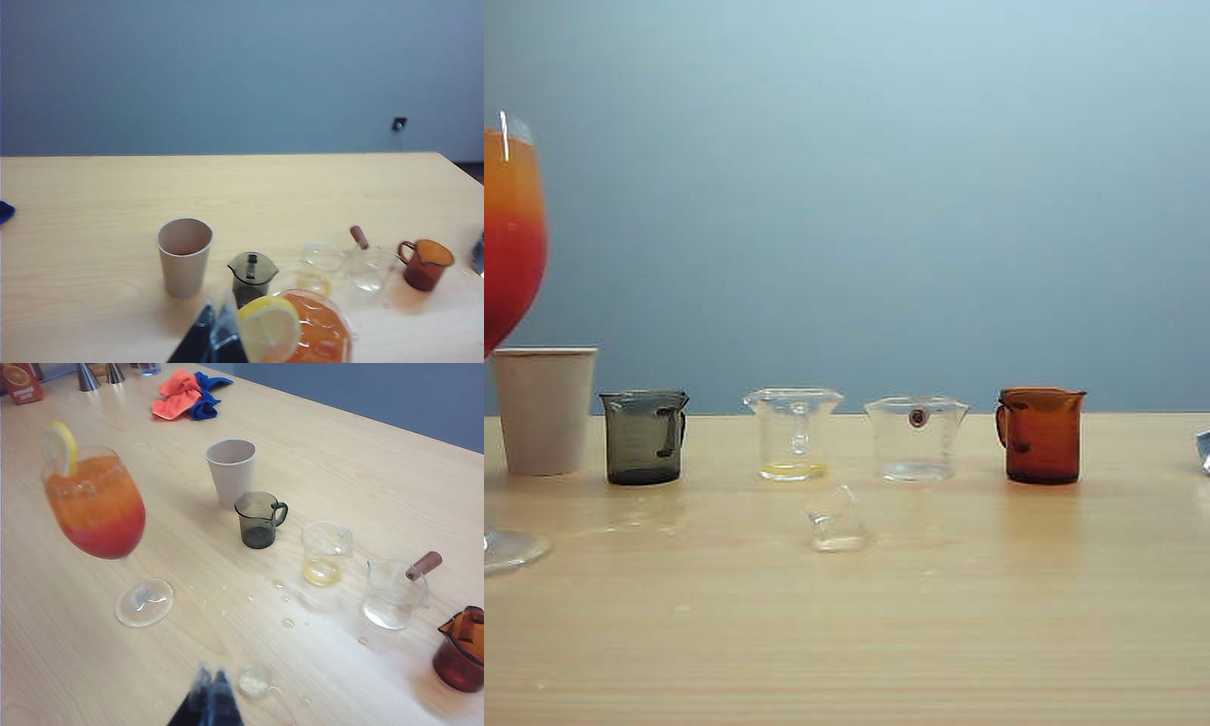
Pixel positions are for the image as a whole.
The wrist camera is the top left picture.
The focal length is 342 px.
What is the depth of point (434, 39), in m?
1.945
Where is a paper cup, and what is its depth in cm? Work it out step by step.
Location: (183, 258)
Opposite edges: (173, 296), (189, 218)
Span in the image = sqrt((189 - 173)**2 + (296 - 218)**2) = 80 px
Actual span ~ 10.8 cm
Distance = focal length * actual span / span in the image = 342 * 10.8 / 80 = 46.2 cm
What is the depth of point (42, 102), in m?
1.703
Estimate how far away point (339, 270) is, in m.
0.563
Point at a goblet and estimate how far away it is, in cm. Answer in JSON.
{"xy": [321, 336], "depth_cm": 24.3}
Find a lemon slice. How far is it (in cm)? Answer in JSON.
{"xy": [269, 329], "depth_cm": 21.7}
